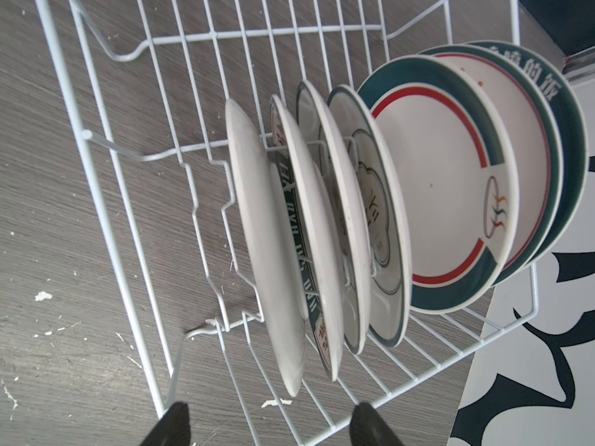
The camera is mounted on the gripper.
What's the distance to the dish rack at (x=228, y=324) from the camera position? 11.2 inches
Lateral offset direction of the dish rack at (x=228, y=324) relative to the TCP: left or right? left
